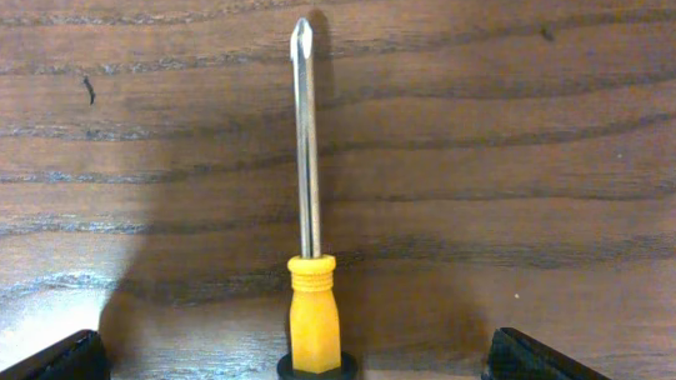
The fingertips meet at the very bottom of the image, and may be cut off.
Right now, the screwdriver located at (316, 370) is 10 mm from the gripper tips.
